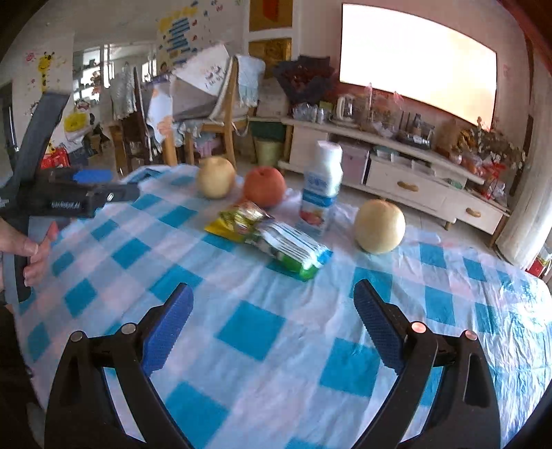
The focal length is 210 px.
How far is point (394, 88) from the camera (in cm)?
103.1
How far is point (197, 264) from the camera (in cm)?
26.7
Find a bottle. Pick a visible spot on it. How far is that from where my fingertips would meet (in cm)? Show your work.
Where the fingertips would meet: pixel (274, 284), depth ≈ 12.9 cm
Bottle: pixel (324, 175), depth ≈ 27.3 cm
Ahead = object depth − fingertip depth = 27.3 − 12.9 = 14.4 cm
Right of the fingertips ≈ 6.9 cm
Down from the fingertips ≈ -10.5 cm
Total distance = √(ahead² + right² + down²) = √(14.4² + 6.9² + (-10.5)²) = 19.1 cm
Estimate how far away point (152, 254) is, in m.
0.28
